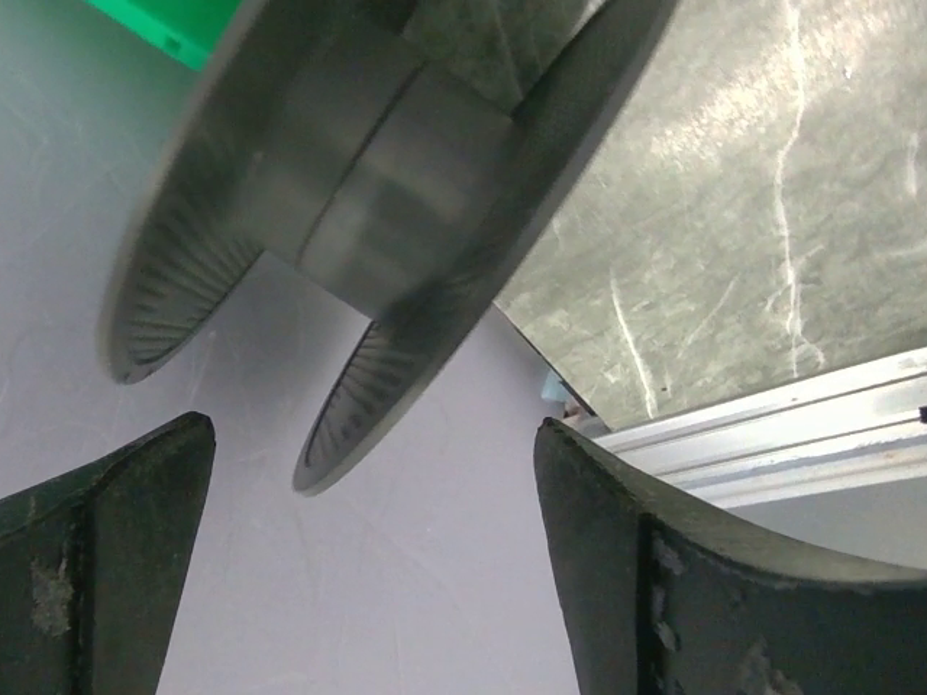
Input: Is the dark grey spool @ <393, 190> less than 0.04 m from where the fingers end?
a) Yes b) No
Output: b
